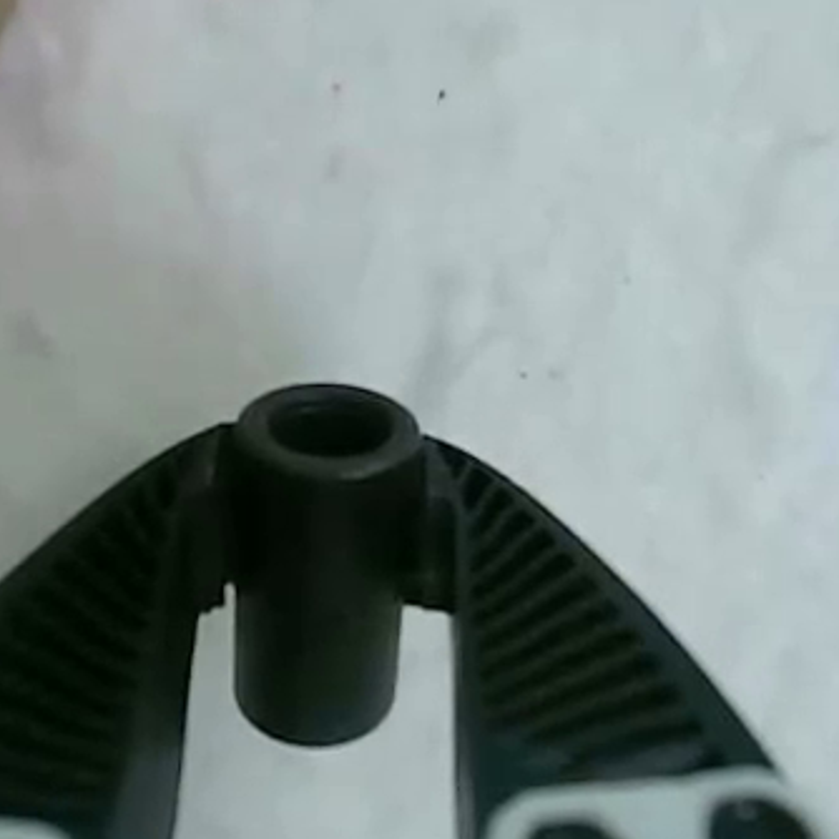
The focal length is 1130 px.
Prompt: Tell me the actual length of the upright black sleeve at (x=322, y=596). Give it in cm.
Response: 4.2 cm

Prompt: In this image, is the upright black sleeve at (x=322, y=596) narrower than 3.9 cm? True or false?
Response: true

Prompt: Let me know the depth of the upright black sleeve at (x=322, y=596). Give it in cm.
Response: 12.3 cm

